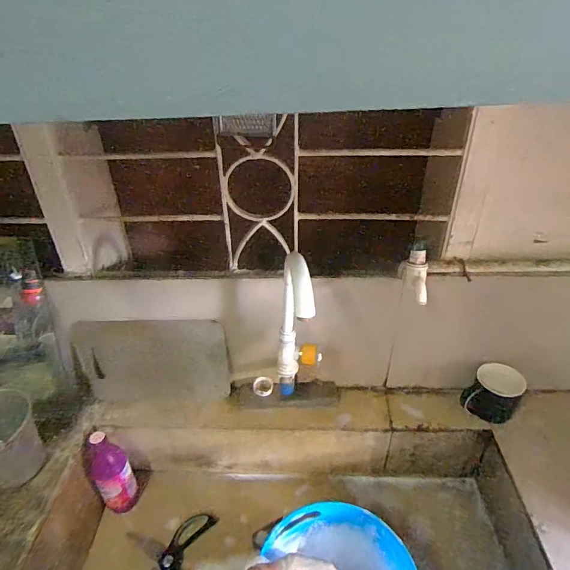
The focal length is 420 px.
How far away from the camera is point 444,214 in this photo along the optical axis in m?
0.715

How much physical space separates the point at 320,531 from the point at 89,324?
1.832ft

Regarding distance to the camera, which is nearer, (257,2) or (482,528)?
(257,2)

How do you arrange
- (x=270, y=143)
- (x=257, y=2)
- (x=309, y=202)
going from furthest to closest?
(x=309, y=202) → (x=270, y=143) → (x=257, y=2)

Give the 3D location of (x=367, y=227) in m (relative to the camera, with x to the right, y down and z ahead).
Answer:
(0.146, -0.101, 0.734)

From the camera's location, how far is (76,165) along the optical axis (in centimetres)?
68.2

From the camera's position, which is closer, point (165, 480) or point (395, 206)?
point (395, 206)

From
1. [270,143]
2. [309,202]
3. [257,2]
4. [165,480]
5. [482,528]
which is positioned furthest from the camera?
[165,480]

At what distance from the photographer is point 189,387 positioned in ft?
2.858

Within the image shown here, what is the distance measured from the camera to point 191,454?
0.893 meters

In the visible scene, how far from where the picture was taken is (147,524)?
32.30 inches

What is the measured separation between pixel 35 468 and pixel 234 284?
1.546 ft

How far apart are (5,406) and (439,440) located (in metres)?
0.846

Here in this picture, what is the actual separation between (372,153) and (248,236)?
246mm

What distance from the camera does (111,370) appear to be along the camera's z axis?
832 mm

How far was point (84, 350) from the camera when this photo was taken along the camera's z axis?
2.677ft

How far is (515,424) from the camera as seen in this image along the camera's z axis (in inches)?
33.12

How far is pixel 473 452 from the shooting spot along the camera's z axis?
2.776 feet

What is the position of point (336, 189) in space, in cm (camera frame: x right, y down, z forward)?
(8.7, -15.9, 69.4)

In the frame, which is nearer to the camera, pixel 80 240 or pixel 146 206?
pixel 80 240

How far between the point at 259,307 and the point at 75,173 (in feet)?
1.271

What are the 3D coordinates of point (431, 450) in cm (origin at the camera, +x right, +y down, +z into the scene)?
(31.0, 35.1, 88.2)

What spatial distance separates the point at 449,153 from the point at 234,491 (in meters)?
0.777
